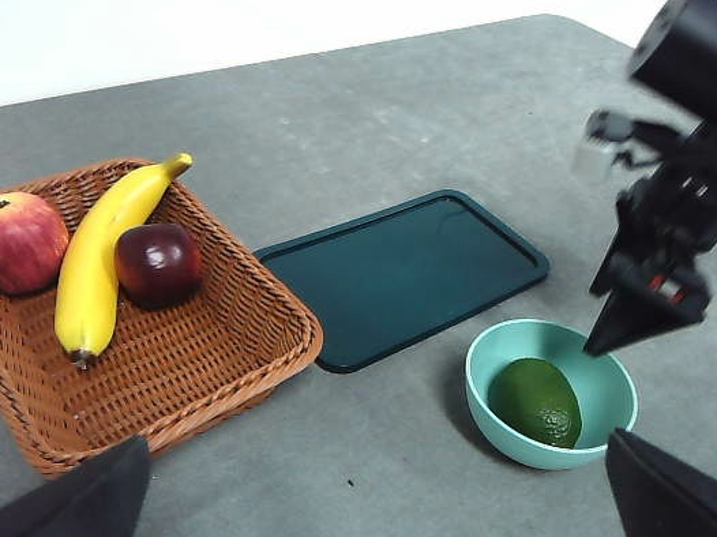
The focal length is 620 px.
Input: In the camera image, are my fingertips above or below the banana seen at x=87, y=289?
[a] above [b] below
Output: b
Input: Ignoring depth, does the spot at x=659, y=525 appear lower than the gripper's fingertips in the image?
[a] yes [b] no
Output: a
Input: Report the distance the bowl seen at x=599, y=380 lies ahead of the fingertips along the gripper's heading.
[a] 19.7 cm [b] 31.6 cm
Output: b
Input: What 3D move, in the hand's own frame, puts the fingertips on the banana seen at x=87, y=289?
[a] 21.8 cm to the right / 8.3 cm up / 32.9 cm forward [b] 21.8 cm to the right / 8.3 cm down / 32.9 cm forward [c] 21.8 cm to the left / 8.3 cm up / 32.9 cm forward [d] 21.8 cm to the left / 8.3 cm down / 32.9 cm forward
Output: d
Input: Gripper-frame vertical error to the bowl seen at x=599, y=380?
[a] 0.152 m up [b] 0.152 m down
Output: b
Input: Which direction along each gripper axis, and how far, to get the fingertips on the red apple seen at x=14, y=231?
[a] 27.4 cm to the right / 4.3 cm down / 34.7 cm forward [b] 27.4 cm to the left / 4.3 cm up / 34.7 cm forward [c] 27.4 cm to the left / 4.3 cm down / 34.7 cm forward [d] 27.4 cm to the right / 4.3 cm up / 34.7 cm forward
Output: c
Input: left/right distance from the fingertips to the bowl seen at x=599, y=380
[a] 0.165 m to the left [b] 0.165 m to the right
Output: b
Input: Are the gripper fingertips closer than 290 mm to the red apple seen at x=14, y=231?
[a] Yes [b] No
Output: b
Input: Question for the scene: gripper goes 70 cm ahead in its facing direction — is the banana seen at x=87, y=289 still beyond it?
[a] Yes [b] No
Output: b
